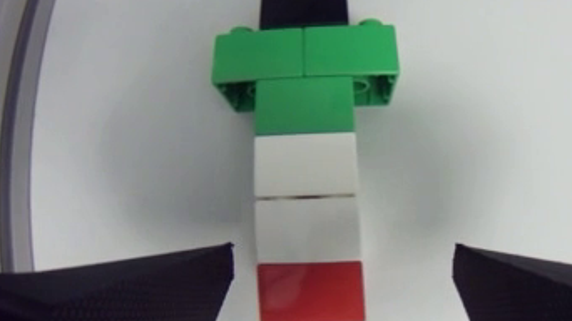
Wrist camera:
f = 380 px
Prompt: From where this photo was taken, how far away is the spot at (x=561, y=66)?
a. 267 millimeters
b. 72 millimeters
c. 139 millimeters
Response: c

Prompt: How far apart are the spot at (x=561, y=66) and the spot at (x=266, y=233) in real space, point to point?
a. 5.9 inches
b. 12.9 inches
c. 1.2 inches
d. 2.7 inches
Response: a

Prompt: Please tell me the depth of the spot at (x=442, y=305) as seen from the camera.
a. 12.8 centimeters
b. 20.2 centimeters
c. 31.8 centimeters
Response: a

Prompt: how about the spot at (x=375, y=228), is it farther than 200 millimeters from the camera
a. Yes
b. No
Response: b

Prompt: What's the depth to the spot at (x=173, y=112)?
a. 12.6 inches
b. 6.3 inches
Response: b

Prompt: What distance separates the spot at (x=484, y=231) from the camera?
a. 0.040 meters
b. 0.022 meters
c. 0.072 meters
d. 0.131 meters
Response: d

